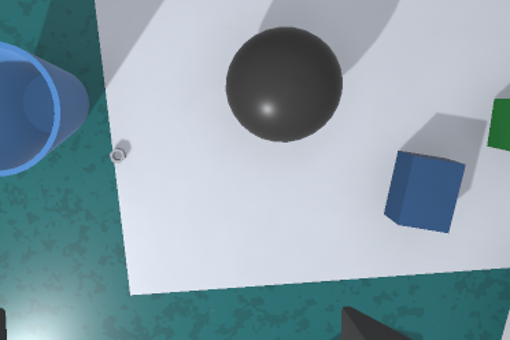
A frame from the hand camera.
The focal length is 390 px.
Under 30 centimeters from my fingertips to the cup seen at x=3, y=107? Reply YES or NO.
YES.
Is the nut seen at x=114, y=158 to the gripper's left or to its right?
Left.
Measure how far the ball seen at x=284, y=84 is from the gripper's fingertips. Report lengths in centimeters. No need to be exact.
13 centimeters.
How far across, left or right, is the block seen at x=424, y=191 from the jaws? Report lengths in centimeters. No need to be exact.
Right: 15 centimeters.
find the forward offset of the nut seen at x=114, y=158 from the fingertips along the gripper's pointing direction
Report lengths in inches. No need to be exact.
6 inches.
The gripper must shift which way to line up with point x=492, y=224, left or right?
Right.
